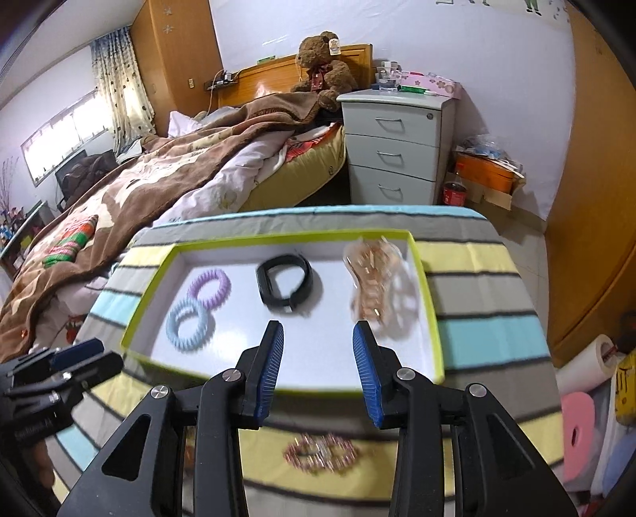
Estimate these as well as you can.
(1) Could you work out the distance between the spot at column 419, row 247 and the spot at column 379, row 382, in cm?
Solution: About 21.5 cm, straight-line.
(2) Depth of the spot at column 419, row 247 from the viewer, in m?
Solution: The camera is 0.257 m from the spot at column 419, row 247.
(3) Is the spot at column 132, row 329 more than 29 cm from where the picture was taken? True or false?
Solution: False
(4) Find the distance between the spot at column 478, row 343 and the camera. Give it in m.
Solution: Around 0.168 m.
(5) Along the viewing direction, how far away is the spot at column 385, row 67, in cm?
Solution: I'd say 86.6 cm.
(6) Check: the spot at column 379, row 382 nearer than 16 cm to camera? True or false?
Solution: True
